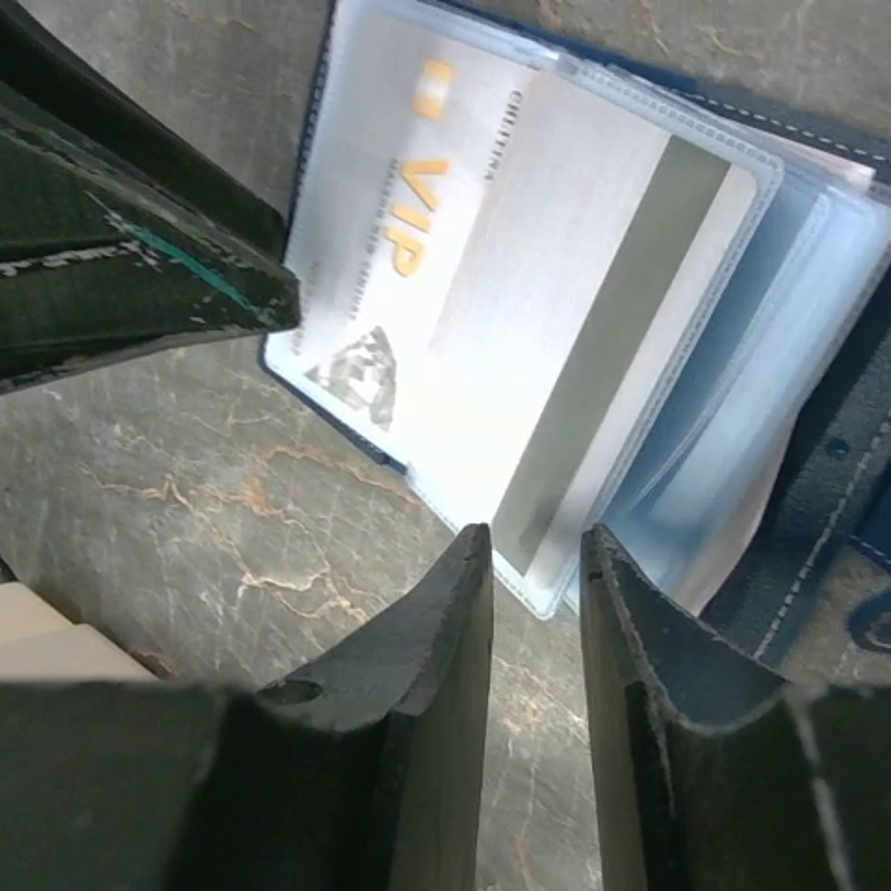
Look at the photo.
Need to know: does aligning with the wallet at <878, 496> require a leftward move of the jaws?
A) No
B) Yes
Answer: A
